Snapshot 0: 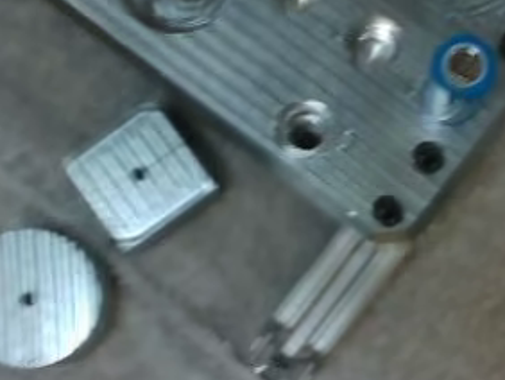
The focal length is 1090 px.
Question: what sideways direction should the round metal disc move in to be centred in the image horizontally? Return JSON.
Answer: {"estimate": "right"}

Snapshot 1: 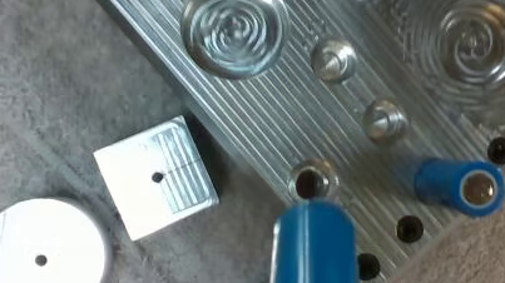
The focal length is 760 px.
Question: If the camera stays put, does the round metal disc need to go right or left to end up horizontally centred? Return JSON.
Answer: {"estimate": "right"}

